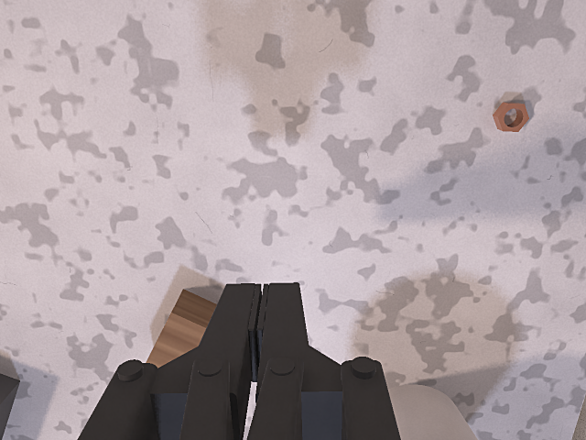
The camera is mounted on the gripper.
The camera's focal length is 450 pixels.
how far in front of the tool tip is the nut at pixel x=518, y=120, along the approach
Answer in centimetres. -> Roughly 5.9 centimetres
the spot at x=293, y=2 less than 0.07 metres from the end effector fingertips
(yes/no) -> No
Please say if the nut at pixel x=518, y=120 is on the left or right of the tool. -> Right
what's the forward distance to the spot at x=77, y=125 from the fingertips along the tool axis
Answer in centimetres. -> Roughly 6.3 centimetres
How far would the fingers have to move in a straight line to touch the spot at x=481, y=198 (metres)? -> Roughly 0.101 metres
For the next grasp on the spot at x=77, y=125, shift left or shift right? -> Left
